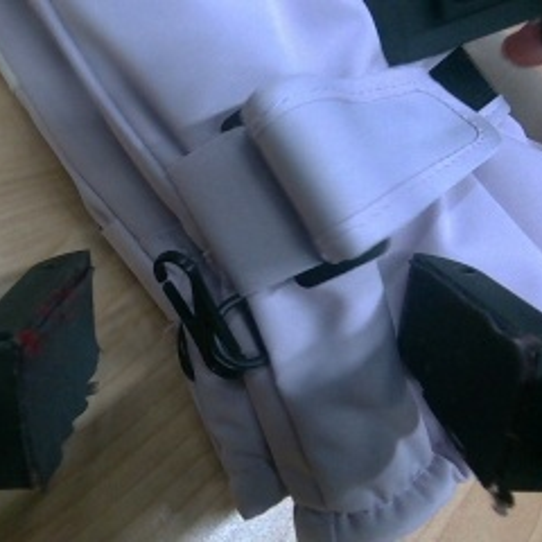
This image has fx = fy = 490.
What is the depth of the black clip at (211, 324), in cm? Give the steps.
Actual size ≈ 2.3 cm
Edges: (189, 258), (229, 378)
Apparent size = √((229 - 189)² + (378 - 258)²) = 126 px
Distance from the camera = focal length · actual size / apparent size = 490 · 2.3 / 126 = 8.9 cm
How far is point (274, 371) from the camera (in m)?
0.086
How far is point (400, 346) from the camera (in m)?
0.095
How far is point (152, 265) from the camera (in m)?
0.099
